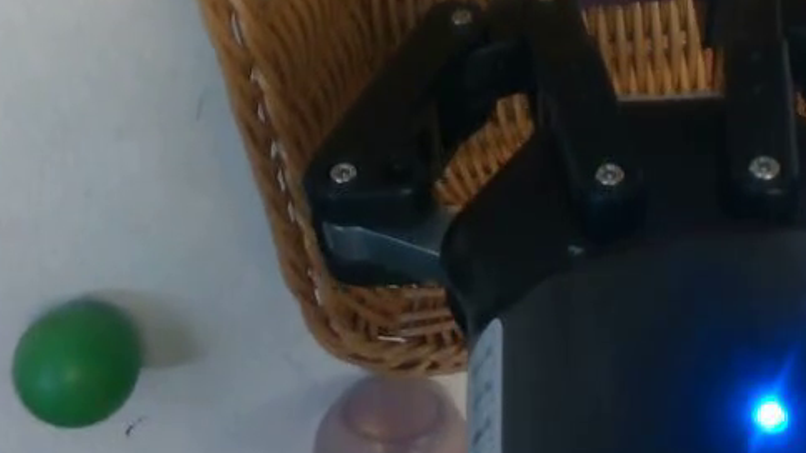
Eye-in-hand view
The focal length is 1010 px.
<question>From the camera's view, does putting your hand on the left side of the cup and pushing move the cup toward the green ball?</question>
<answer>no</answer>
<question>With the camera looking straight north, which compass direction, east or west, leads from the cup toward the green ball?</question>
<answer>west</answer>
